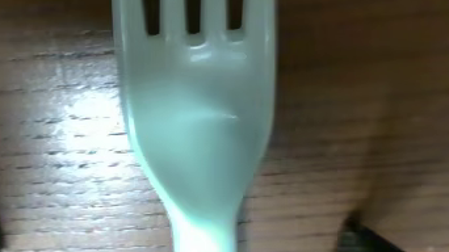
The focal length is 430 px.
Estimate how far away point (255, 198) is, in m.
0.090
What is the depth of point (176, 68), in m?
0.071
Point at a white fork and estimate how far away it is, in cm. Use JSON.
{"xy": [197, 78], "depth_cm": 7.1}
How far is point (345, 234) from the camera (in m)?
0.091
